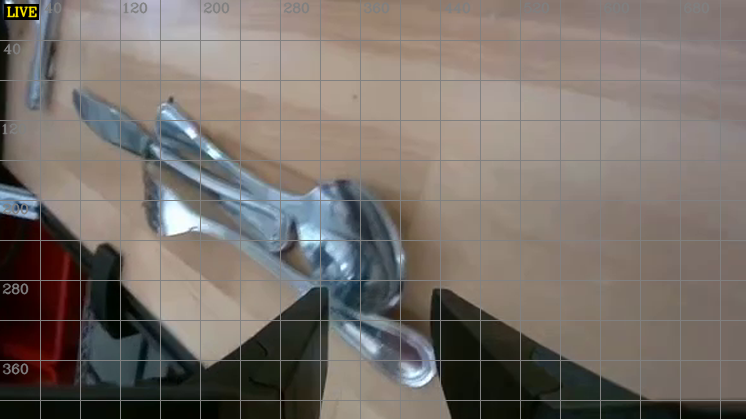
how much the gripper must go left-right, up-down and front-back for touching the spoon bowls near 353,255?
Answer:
Left by 7 millimeters; up by 1 millimeter; forward by 29 millimeters
